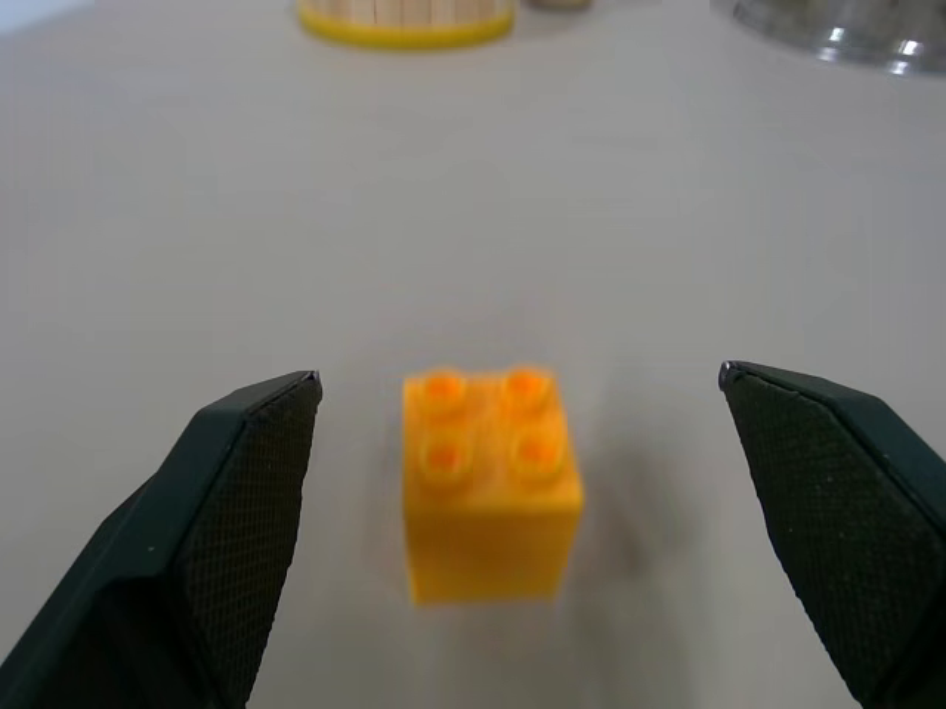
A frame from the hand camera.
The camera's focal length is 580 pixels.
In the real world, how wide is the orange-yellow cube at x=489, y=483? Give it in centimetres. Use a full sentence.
From the image, the width of the orange-yellow cube at x=489, y=483 is estimated at 3.3 cm.
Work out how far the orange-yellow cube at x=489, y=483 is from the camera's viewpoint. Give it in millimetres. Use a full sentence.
The range from the camera to the orange-yellow cube at x=489, y=483 is 107 mm.
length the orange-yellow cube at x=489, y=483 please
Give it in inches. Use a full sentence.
At full length, the orange-yellow cube at x=489, y=483 measures close to 1.9 in.
